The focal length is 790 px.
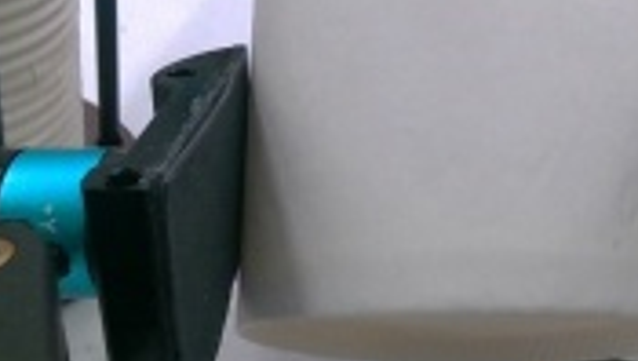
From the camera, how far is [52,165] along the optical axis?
8.9 cm

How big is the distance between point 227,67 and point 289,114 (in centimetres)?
1.2

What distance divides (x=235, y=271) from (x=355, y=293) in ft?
0.062

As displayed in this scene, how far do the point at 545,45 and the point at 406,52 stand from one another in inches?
0.61

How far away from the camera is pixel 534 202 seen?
0.082 metres

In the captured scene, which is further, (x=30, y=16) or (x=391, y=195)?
(x=30, y=16)

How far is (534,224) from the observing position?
0.082m

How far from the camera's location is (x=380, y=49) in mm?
86

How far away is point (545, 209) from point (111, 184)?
0.143 ft

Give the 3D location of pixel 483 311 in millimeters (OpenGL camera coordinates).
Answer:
(17, -13, -81)

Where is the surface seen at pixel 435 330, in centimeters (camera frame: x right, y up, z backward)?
(1.3, -1.6, -8.7)

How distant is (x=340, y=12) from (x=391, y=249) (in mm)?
27

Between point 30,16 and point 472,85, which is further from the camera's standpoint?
point 30,16

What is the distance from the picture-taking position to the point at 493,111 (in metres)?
0.084

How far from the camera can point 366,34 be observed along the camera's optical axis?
8.7cm

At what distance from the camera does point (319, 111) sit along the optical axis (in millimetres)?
89

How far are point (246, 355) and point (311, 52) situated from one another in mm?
151

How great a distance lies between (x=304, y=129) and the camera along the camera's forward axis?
9.0 cm

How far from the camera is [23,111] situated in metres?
0.199

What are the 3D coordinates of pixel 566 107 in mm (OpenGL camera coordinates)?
(27, 8, -84)
